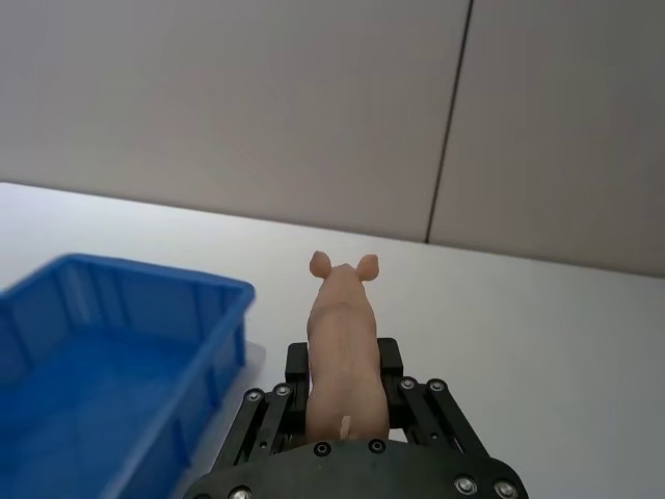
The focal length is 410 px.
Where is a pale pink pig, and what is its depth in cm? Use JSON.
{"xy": [343, 313], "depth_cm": 16.4}
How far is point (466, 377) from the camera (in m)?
0.353
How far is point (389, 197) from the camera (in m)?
0.542
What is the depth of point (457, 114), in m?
0.475
